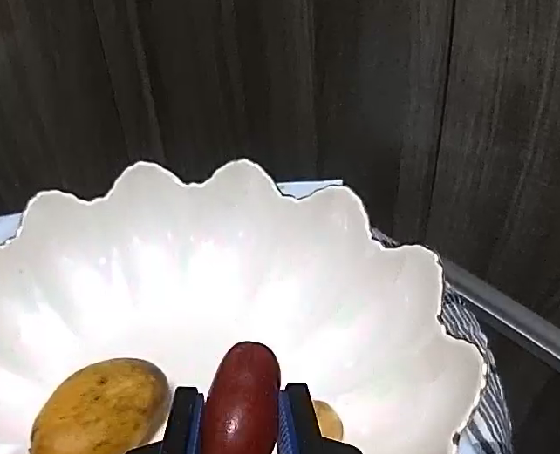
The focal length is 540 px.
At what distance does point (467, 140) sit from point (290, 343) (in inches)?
6.91

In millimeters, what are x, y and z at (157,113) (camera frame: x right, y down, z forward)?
(-150, -141, 643)

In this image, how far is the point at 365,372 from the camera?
25.5 cm

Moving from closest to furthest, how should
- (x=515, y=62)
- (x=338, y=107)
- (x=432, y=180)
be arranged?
(x=515, y=62) → (x=432, y=180) → (x=338, y=107)

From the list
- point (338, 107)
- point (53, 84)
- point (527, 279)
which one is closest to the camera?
point (527, 279)

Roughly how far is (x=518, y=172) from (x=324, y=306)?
15.3 cm

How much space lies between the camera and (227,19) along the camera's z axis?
45.3 cm

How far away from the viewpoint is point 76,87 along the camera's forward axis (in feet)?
1.818

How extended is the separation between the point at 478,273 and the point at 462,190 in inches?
2.68

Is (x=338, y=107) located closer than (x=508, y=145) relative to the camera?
No

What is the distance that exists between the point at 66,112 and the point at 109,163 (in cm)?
9.4

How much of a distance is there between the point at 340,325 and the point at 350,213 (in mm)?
59

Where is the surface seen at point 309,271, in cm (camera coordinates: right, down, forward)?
(1.6, 2.4, 29.1)

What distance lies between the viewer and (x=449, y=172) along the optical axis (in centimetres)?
36.0

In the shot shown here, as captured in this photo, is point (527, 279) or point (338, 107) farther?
point (338, 107)

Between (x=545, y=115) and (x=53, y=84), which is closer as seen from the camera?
(x=545, y=115)

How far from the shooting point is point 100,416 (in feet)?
0.719

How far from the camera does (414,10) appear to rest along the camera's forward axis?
12.33 inches

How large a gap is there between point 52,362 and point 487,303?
31.0 cm

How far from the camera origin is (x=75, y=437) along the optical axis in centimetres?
20.9

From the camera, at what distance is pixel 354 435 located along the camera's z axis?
0.779 feet

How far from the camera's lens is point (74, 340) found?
0.295m

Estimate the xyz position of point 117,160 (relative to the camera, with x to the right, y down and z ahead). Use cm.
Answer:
(-20.0, -8.3, 64.0)
